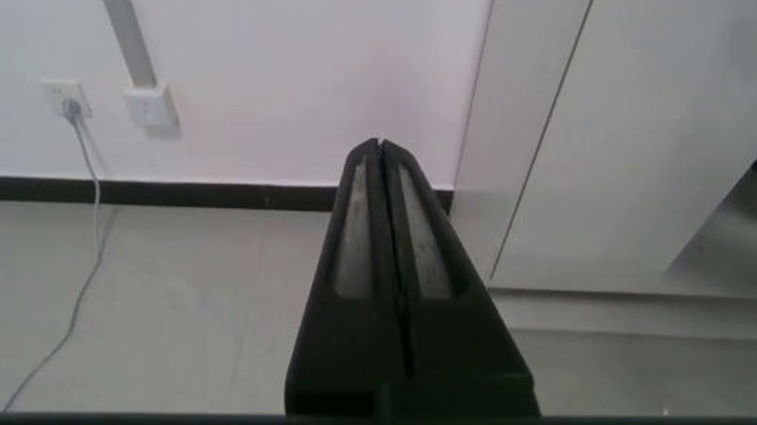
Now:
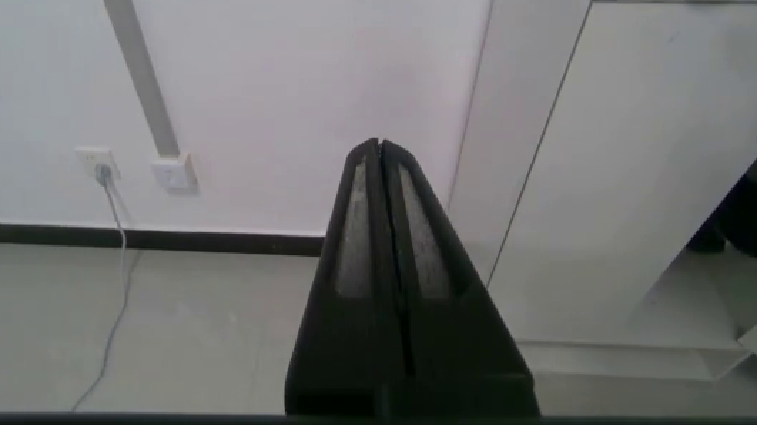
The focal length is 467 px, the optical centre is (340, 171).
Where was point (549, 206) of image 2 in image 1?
[593, 97]
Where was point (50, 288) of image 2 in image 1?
[14, 246]
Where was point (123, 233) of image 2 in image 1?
[97, 185]
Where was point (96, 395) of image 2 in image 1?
[60, 360]
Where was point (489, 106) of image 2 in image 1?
[513, 0]
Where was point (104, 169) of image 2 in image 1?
[73, 105]
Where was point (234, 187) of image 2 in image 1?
[220, 127]
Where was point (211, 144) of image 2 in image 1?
[193, 72]
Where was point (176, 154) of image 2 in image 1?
[152, 83]
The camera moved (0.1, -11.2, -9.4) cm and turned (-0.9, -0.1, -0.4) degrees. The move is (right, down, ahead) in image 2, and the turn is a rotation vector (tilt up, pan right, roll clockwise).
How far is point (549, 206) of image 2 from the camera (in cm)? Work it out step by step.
Same point in image 1: (593, 97)
Lens distortion: small
Corrected for the turn = (593, 97) rotated by (0.9, 0.1, 0.4) degrees = (595, 91)
Disparity in y = 91 − 206 = -115 px
Pixels from centre = 91 − 171 = -80 px
Depth = (focal length × move down − pixels from centre × move ahead) / disparity = (467 × (-11.2) − (-80) × (-9.4)) / (-115) = (-5230.4 − 752) / (-115) = -5982.4 / (-115) = 52.0 cm
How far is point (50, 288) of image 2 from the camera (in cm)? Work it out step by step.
Same point in image 1: (14, 246)
Lens distortion: small
Corrected for the turn = (14, 246) rotated by (0.9, 0.1, 0.4) degrees = (15, 236)
Disparity in y = 236 − 288 = -52 px
Pixels from centre = 236 − 171 = 65 px
Depth = (focal length × move down − pixels from centre × move ahead) / disparity = (467 × (-11.2) − 65 × (-9.4)) / (-52) = (-5230.4 − (-611)) / (-52) = -4619.4 / (-52) = 88.8 cm
